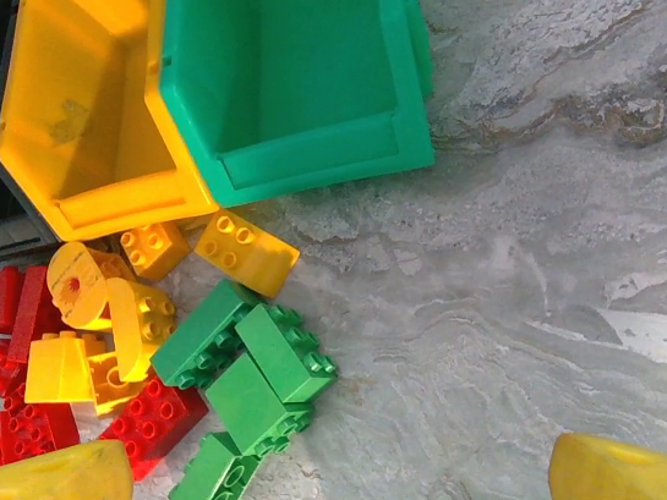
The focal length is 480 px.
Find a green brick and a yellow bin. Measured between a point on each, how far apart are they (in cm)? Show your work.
Green brick: pixel (283, 350), depth ≈ 22.9 cm
Yellow bin: pixel (91, 142), depth ≈ 32.9 cm
Difference in the image plane ≈ 19.4 cm
Depth difference = 32.9 − 22.9 = 10.0 cm
Straight-line distance = √(difference in the image plane² + depth difference²) = √(19.4² + 10.0²) = 21.8 cm
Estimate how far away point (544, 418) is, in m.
0.207
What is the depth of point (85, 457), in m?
0.081
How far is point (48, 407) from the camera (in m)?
0.305
